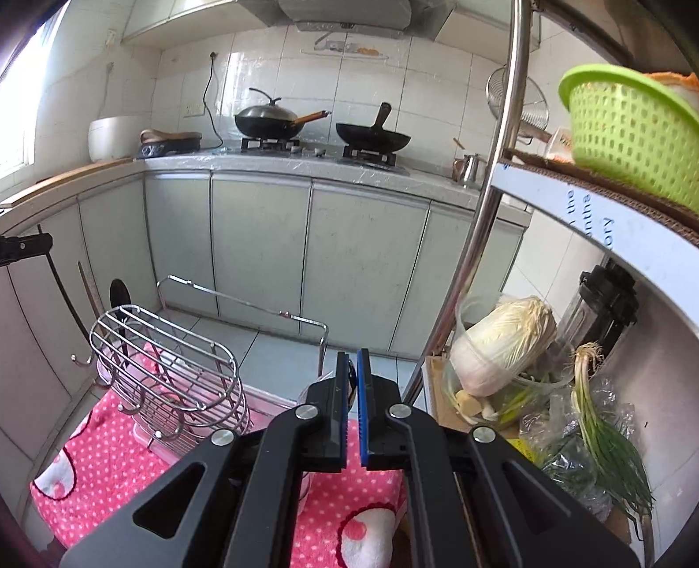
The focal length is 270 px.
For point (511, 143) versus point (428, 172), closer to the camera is point (511, 143).
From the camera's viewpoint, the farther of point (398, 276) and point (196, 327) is point (196, 327).
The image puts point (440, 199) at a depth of 84 cm.
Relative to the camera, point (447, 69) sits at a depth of 102 cm.
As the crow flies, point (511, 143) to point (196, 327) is 139 cm.
